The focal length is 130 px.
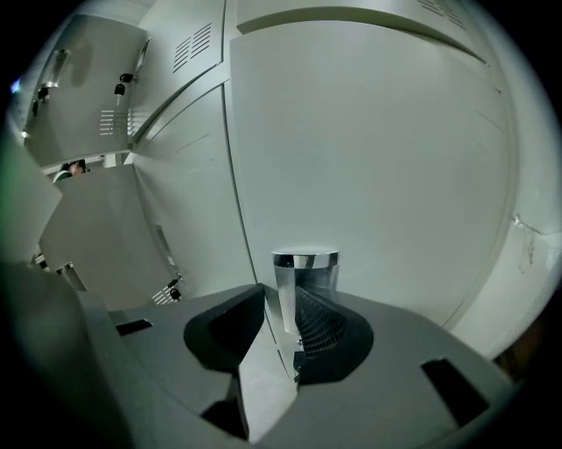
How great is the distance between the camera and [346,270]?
0.370 feet

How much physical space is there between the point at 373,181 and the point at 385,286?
0.329 ft

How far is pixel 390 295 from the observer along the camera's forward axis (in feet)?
0.34

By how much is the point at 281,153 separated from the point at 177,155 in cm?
13.7

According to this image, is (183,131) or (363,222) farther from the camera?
(183,131)

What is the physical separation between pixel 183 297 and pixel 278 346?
0.30m

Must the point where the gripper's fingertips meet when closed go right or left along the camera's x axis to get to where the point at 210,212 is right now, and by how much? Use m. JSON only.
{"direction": "left", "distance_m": 0.074}

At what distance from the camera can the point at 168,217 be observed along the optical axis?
183mm

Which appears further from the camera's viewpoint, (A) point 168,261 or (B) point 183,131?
(A) point 168,261

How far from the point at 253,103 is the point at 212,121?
4.6 centimetres

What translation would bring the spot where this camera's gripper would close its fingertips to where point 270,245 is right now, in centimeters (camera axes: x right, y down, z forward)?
(-0.3, -3.0, 2.2)

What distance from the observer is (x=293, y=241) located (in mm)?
118

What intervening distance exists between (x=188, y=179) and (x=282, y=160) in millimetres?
119

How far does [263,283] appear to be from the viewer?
15.3cm

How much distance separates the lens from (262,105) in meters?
0.08

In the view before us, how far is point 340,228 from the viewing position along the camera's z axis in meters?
0.10

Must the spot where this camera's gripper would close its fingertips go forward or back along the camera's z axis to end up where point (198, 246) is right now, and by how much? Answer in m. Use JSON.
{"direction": "forward", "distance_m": 0.068}

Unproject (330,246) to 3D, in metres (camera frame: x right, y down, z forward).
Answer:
(0.042, 0.020, 0.108)

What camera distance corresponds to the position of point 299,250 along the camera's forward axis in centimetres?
12.0

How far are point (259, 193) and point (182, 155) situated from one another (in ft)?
0.38

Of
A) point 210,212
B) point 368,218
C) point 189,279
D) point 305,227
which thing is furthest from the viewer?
point 189,279

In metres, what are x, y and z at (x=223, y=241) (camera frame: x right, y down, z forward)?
(-0.069, 0.022, 0.150)

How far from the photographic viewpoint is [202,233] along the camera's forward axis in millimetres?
160

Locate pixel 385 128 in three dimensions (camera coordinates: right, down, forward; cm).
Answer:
(6.9, -6.3, 6.3)

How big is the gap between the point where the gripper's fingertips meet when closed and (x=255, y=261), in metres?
0.04

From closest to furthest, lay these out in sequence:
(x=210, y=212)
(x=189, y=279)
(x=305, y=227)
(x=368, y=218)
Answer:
(x=368, y=218)
(x=305, y=227)
(x=210, y=212)
(x=189, y=279)

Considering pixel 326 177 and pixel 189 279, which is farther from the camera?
pixel 189 279
